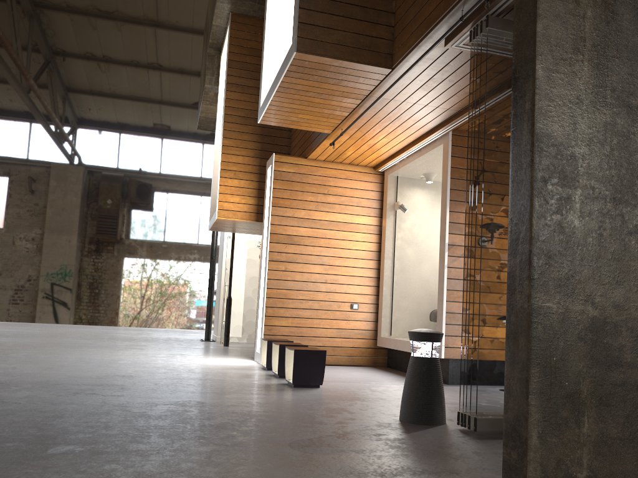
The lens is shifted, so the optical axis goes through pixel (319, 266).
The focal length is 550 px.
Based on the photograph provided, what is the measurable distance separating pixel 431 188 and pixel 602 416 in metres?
6.80

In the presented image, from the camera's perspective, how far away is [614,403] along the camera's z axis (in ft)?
6.83

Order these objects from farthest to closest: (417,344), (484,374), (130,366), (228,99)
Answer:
(228,99), (130,366), (417,344), (484,374)

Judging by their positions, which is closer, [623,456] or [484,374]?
[623,456]

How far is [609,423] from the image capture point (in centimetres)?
207

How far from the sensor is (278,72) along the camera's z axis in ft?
18.3

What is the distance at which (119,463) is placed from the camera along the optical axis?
2656mm

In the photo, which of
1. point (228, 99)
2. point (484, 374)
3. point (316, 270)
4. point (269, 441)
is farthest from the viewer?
point (228, 99)

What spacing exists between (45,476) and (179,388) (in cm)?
275

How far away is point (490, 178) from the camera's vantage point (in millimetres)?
3919

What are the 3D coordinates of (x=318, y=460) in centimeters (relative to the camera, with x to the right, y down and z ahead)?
(0, 102, 291)

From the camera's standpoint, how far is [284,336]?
26.2 feet

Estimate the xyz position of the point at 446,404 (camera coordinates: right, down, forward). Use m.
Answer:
(1.16, 1.26, 5.04)

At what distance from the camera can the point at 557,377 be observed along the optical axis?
6.64 ft

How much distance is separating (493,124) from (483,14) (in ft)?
2.68

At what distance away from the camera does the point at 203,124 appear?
13063 mm

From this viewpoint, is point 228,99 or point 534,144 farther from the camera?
point 228,99

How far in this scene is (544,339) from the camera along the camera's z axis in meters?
2.02

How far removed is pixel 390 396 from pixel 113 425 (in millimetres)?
2750

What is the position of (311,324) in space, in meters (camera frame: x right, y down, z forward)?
(-0.11, 0.85, 8.11)

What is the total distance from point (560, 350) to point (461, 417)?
6.75 ft

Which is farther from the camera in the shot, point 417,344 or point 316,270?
point 316,270

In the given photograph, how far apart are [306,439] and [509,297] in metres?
1.76
